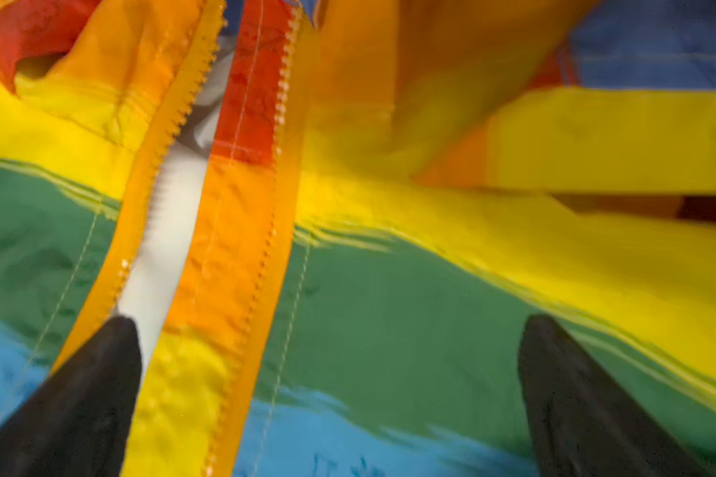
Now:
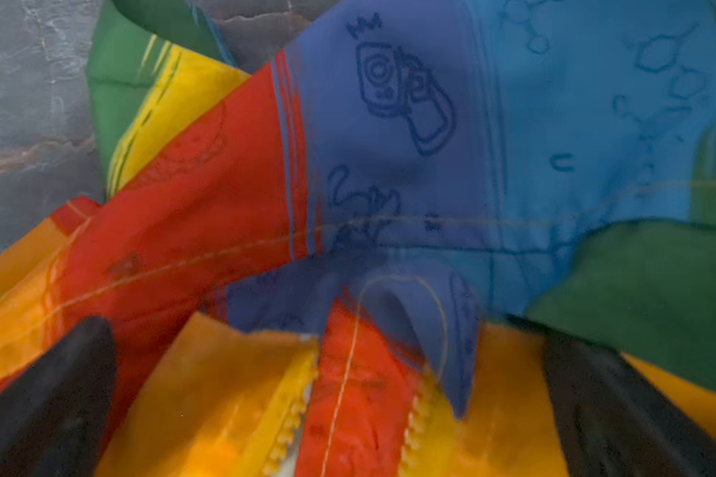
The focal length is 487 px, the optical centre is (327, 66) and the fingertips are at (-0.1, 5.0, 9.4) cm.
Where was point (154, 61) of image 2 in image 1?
out of view
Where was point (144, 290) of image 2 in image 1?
out of view
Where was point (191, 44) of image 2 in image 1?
out of view
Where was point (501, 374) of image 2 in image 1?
out of view
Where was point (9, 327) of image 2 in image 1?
out of view
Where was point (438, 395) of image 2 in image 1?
[304, 16]
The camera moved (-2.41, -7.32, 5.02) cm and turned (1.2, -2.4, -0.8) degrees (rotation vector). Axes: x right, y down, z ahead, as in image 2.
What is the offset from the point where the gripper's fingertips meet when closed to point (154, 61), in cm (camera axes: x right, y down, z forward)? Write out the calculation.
In image 1: out of view, so can't triangulate
Depth by eye ≈ 13.8 cm
Right of the camera = (x - centre x) × depth / focal length = (154 - 327) × 13.8 / 487 = -4.9 cm
Down from the camera = (y - centre y) × depth / focal length = (61 - 66) × 13.8 / 487 = -0.1 cm
Offset = (right, down, depth) - fingertips = (-4.9, -0.1, 13.8) - (-0.1, 5.0, 9.4) = (-4.8, -5.1, 4.4) cm
If I closed now, would that point be between the fingertips? no
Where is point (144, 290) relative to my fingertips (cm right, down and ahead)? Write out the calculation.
In image 1: out of view, so can't triangulate
Depth by eye ≈ 10.2 cm
Right of the camera ≈ -3.8 cm
Down from the camera ≈ 4.4 cm
Offset = (right, down, depth) - fingertips = (-3.8, 4.4, 10.2) - (-0.1, 5.0, 9.4) = (-3.7, -0.6, 0.8) cm
If I closed now, would that point be between the fingertips? maybe
